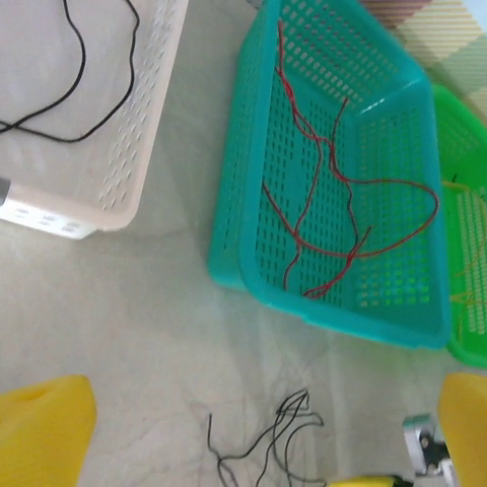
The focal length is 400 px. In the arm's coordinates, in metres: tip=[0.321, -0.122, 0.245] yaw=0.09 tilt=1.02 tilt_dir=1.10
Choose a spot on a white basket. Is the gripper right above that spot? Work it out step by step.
White basket: pixel (142, 132)
Where the gripper would land: (35, 392)
Error right in the image ≈ 0.020 m
Error up in the image ≈ 0.161 m
Image right, in the arm's axes = (cos(yaw), sin(yaw)) = (cos(0.09), sin(0.09)) = (0.996, 0.090)
Image up, in the arm's axes = (-sin(yaw), cos(yaw)) = (-0.090, 0.996)
Move = error right × image right + error up × image up = 0.020 × (0.996, 0.090) + 0.161 × (-0.090, 0.996) = (0.005, 0.162) m
Goal = tip + move = (0.321, -0.122) + (0.005, 0.162) = (0.326, 0.040) m
Distance to move = √(0.005² + 0.162²) = 0.162 m
Lined up (within 0.02 m)? 0.162 ≥ 0.02, so no
